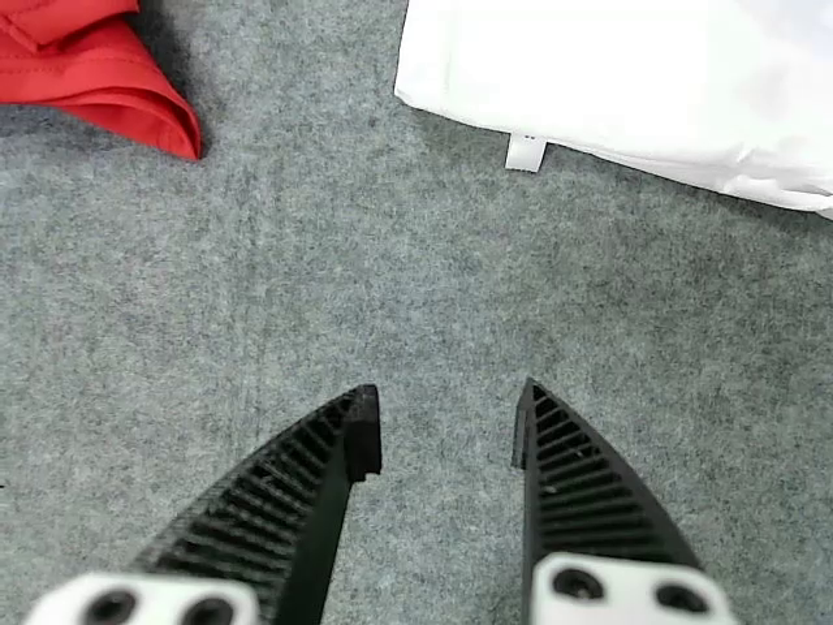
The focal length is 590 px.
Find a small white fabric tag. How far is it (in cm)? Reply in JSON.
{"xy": [525, 151], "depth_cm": 24.3}
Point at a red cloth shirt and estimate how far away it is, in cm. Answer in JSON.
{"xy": [91, 64], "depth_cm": 22.4}
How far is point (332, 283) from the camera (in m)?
0.251
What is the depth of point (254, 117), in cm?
25.5
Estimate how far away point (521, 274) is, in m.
0.247
